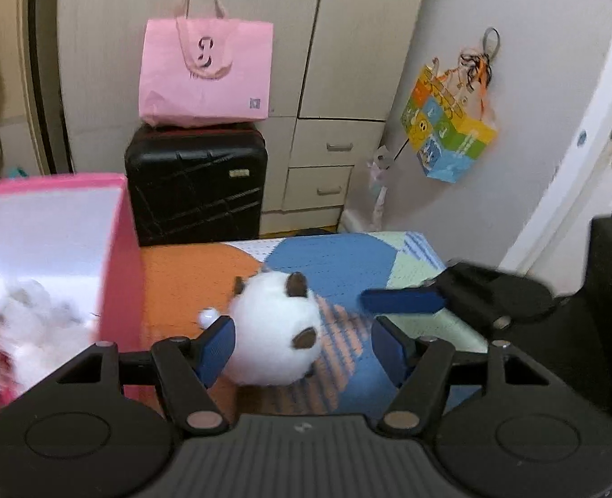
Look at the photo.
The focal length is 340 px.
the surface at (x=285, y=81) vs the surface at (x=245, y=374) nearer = the surface at (x=245, y=374)
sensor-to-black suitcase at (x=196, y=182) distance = 76.9 centimeters
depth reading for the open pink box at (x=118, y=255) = 18.7 centimeters
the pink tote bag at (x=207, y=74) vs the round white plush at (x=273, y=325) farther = the pink tote bag
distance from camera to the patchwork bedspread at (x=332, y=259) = 35.6 centimeters
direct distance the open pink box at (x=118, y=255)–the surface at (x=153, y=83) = 65.2 centimeters
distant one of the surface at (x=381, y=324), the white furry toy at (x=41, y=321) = the white furry toy at (x=41, y=321)
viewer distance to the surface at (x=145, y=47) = 61.8 centimeters
